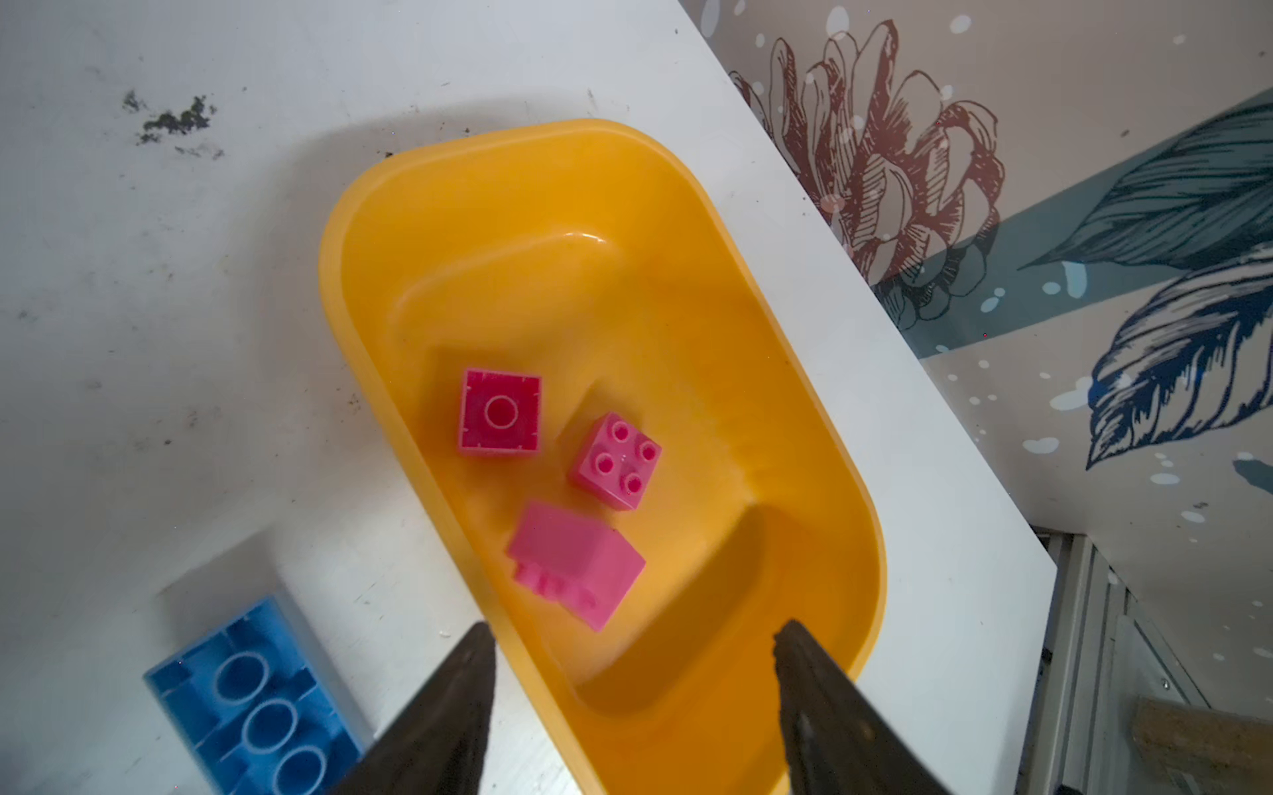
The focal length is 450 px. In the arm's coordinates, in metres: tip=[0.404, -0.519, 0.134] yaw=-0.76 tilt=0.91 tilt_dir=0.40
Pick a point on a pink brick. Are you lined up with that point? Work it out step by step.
Pink brick: pixel (581, 564)
Spot straight below the gripper: (511, 604)
Gap right in the image ≈ 0.018 m
Gap up in the image ≈ 0.014 m
Image right, in the arm's axes = (cos(yaw), sin(yaw)) = (cos(-0.76), sin(-0.76)) = (0.725, -0.689)
Image up, in the arm's axes = (-sin(yaw), cos(yaw)) = (0.689, 0.725)
Move = gap right × image right + gap up × image up = 0.018 × (0.725, -0.689) + 0.014 × (0.689, 0.725) = (0.023, -0.002) m
Target = tip + move = (0.404, -0.519) + (0.023, -0.002) = (0.427, -0.521) m
Distance to move = √(0.023² + (-0.002)²) = 0.023 m
Lined up (within 0.02 m)? 0.023 ≥ 0.02, so no
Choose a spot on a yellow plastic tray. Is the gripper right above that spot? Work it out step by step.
Yellow plastic tray: pixel (537, 250)
Spot straight below the gripper: (511, 604)
Gap right in the image ≈ -0.002 m
Gap up in the image ≈ 0.157 m
Image right, in the arm's axes = (cos(yaw), sin(yaw)) = (cos(-0.76), sin(-0.76)) = (0.725, -0.689)
Image up, in the arm's axes = (-sin(yaw), cos(yaw)) = (0.689, 0.725)
Move = gap right × image right + gap up × image up = -0.002 × (0.725, -0.689) + 0.157 × (0.689, 0.725) = (0.107, 0.115) m
Target = tip + move = (0.404, -0.519) + (0.107, 0.115) = (0.511, -0.404) m
Distance to move = √(0.107² + 0.115²) = 0.157 m
Lined up (within 0.02 m)? 0.157 ≥ 0.02, so no
